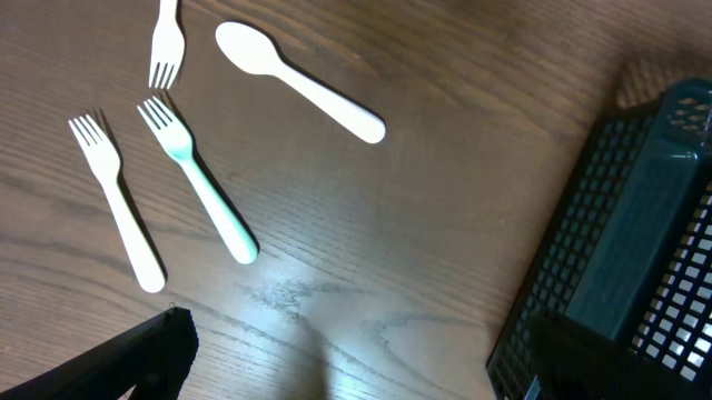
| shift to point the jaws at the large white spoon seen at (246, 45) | 0.09 m left / 0.06 m up |
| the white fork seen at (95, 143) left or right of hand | Left |
